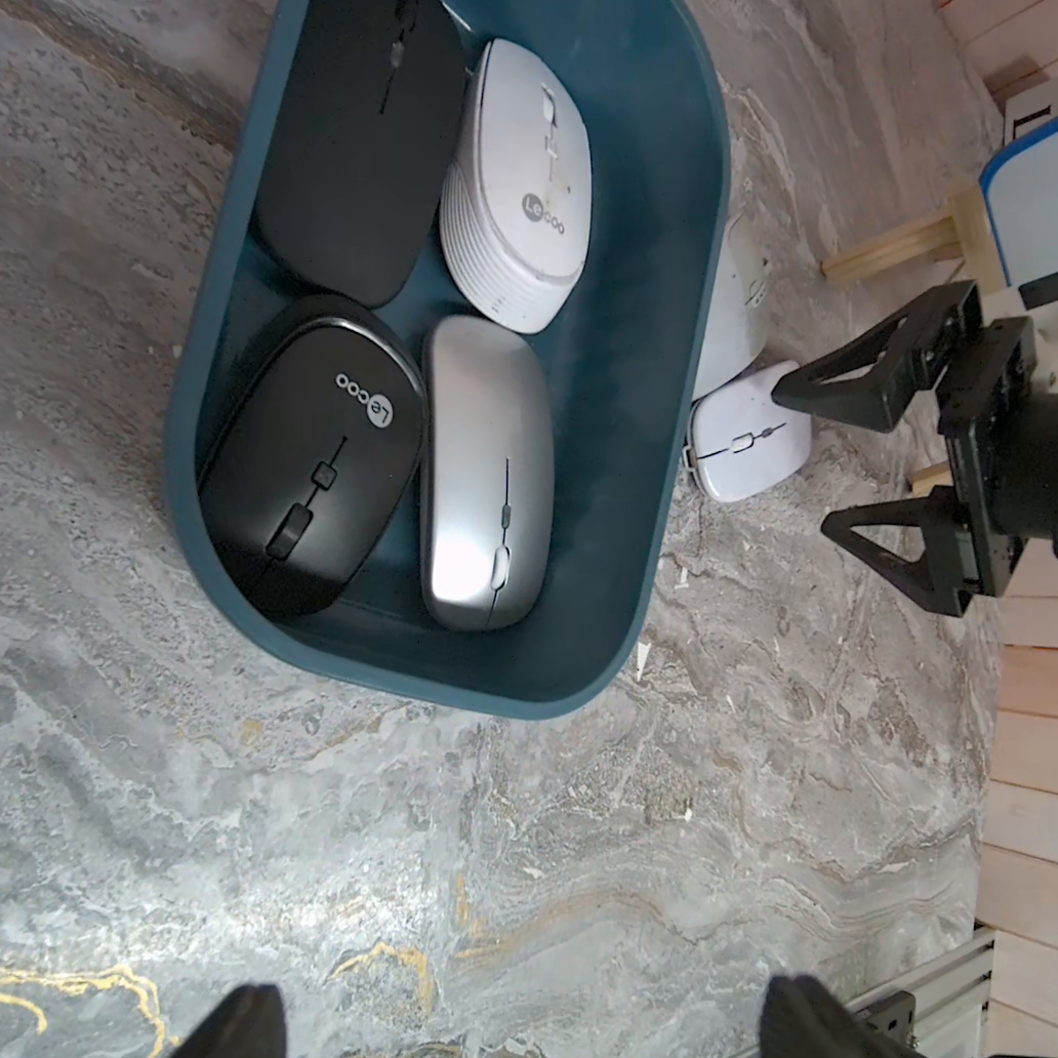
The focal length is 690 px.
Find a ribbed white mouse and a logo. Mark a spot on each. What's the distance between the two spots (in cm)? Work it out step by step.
Ribbed white mouse: pixel (515, 187), depth ≈ 24.1 cm
Logo: pixel (380, 411), depth ≈ 21.4 cm
Gap in the image plane ≈ 9.1 cm
Depth gap = 24.1 - 21.4 = 2.7 cm
Distance = sqrt(gap in the image plane^2 + depth gap^2) = sqrt(9.1^2 + 2.7^2) = 9.5 cm
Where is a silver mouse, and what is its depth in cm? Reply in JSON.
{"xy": [484, 474], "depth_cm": 24.7}
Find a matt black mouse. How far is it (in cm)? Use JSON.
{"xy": [355, 141], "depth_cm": 21.4}
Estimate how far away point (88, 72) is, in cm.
19.1
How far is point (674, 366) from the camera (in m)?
0.258
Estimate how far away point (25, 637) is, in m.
0.189
